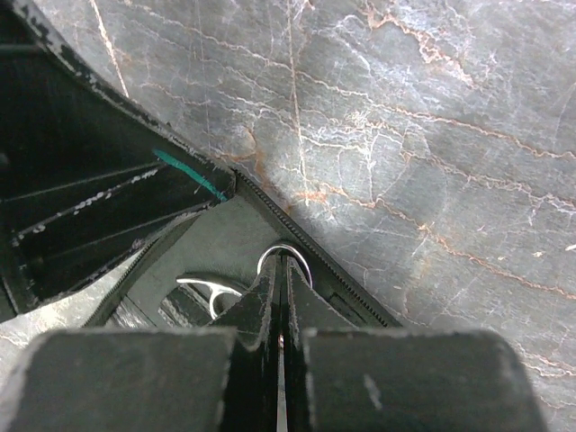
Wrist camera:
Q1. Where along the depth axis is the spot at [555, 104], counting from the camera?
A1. 12.1 cm

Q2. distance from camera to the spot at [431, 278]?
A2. 14.5 cm

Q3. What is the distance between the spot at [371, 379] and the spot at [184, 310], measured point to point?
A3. 15.7 cm

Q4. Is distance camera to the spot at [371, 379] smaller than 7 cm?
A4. yes

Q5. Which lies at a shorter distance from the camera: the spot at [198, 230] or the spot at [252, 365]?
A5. the spot at [252, 365]

